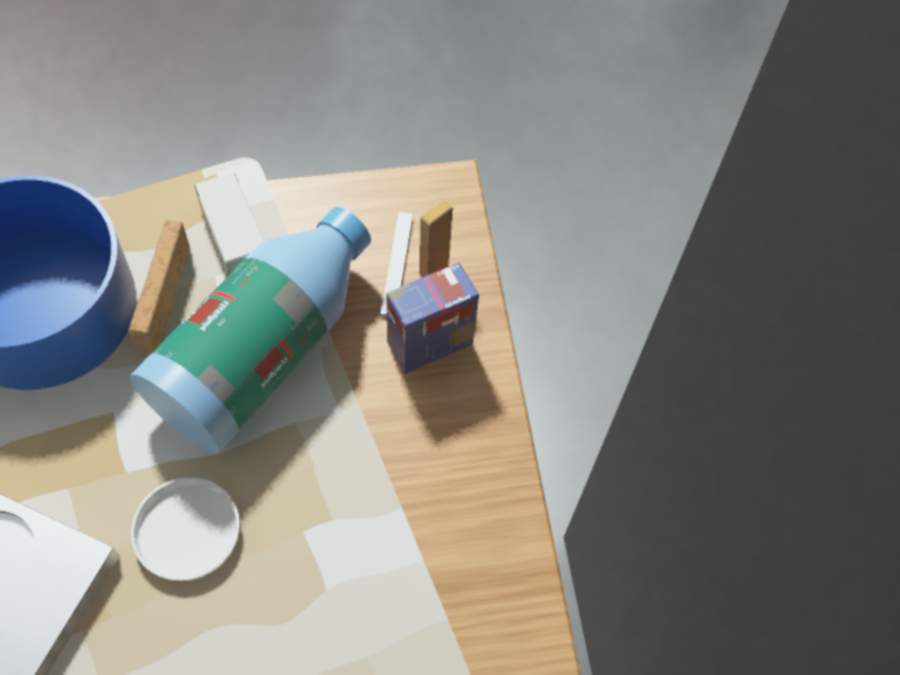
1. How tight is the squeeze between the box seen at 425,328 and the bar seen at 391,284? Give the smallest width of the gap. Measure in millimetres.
13 millimeters.
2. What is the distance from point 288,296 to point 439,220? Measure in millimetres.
94 millimeters.
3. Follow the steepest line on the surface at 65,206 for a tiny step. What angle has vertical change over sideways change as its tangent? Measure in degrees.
90 degrees.
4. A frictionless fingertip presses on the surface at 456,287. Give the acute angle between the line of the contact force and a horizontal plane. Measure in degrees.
90 degrees.
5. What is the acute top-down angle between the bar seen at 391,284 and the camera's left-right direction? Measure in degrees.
83 degrees.
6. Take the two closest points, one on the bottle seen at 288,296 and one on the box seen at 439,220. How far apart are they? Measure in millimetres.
27 millimeters.
